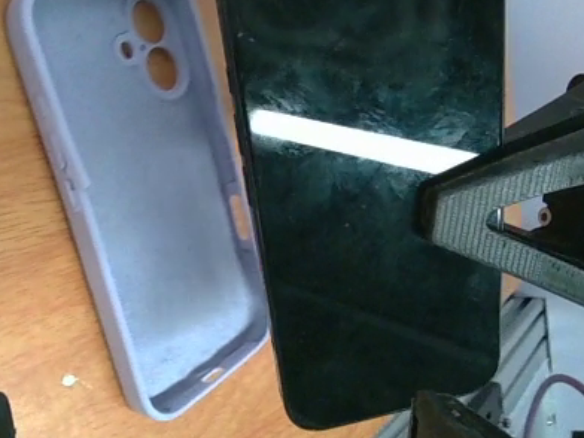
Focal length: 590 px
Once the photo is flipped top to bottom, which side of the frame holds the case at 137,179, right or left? Left.
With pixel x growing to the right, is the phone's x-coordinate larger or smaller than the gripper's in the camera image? Larger.
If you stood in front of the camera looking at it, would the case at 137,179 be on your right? Yes.
